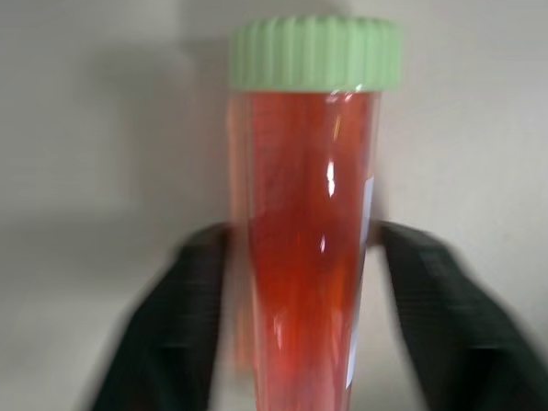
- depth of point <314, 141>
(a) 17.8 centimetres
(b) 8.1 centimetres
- b
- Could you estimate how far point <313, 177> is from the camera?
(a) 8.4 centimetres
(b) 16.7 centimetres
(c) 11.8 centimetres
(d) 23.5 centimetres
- a
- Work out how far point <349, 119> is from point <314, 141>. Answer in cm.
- 0.9 centimetres
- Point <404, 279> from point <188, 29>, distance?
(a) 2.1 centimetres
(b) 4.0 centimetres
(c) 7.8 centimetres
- c
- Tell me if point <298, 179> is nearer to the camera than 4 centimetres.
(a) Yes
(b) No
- b
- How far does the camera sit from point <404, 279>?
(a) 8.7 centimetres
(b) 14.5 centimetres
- a
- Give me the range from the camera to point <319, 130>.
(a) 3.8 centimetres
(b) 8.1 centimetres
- b
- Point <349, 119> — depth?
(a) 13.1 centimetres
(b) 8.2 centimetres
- b
